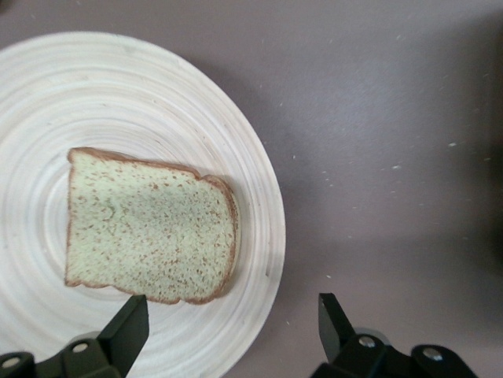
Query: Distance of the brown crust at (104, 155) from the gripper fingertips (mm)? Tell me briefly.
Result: Around 160 millimetres, I'd say.
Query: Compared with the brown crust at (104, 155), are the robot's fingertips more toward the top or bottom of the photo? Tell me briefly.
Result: The robot's fingertips are closer to the bottom edge than the brown crust at (104, 155).
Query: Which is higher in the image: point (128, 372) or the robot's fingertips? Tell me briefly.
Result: The robot's fingertips are higher in the image.
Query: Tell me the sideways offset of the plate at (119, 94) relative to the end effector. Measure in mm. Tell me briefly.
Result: Approximately 92 millimetres left.
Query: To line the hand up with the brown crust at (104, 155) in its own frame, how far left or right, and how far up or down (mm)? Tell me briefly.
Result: Move 108 millimetres left and 78 millimetres up.
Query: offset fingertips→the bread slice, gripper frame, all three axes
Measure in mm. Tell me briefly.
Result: Should be 67 millimetres left, 22 millimetres up and 82 millimetres forward.
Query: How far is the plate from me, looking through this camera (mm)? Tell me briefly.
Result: Somewhere near 234 millimetres.
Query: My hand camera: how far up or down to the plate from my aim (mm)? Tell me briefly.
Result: Moving 125 millimetres up aligns it.
